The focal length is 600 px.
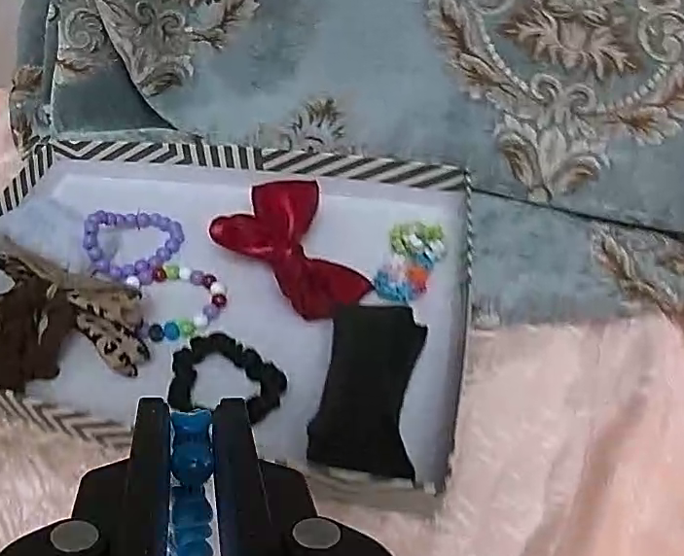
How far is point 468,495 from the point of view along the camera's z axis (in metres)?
0.28

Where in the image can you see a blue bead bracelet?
[191,501]

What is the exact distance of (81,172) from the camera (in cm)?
45.3

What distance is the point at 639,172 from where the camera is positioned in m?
0.38

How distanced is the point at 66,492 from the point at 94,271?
15.7cm

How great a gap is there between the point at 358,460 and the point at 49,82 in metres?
0.42

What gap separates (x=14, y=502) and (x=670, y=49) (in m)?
0.48

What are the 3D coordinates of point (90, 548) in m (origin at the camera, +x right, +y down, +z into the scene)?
(-0.031, 0.037, 0.069)

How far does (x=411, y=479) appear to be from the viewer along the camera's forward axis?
26.8 centimetres

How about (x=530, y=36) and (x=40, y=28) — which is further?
(x=40, y=28)

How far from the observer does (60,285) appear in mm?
337

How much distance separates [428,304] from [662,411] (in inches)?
6.24

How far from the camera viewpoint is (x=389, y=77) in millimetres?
411

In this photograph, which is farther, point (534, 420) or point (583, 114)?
point (583, 114)

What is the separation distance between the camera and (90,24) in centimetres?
43.2

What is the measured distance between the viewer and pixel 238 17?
1.368 feet

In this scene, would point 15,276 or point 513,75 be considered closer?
point 15,276

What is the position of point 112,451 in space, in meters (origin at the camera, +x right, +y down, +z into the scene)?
(-0.117, 0.093, 0.290)
